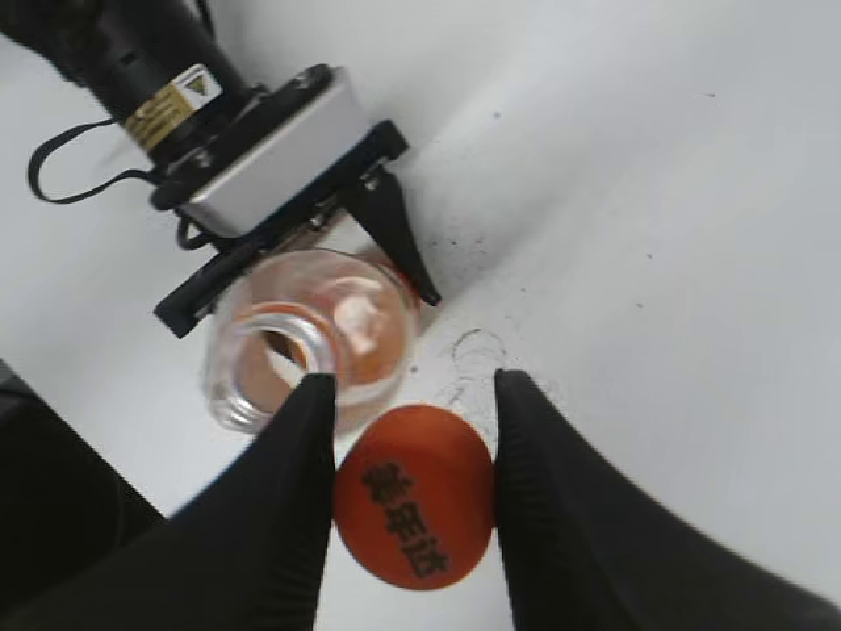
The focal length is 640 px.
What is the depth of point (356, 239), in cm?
36.9
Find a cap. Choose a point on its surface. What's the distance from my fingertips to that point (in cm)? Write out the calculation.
Where the fingertips would meet: at (417, 425), depth ≈ 12.1 cm
Cap: at (414, 494), depth ≈ 10.4 cm
Forward = object depth - fingertip depth = 10.4 - 12.1 = -1.7 cm
Right of the fingertips ≈ 0.0 cm
Down from the fingertips ≈ 0.7 cm
Straight-line distance = √(forward² + right² + down²) = √((-1.7)² + 0.0² + 0.7²) = 1.8 cm
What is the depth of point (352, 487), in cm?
10.6
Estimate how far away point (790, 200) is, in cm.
35.8
